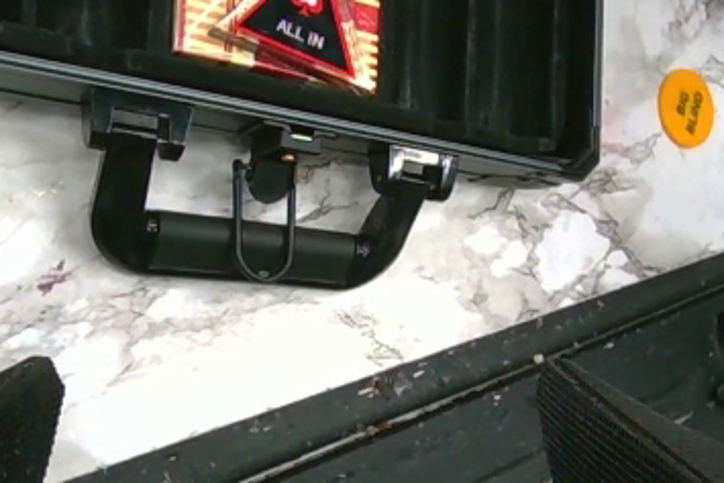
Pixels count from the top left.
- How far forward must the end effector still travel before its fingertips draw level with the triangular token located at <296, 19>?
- 20.2 cm
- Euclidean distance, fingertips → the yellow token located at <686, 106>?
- 43.1 cm
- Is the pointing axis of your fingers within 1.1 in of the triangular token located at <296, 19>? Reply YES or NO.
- NO
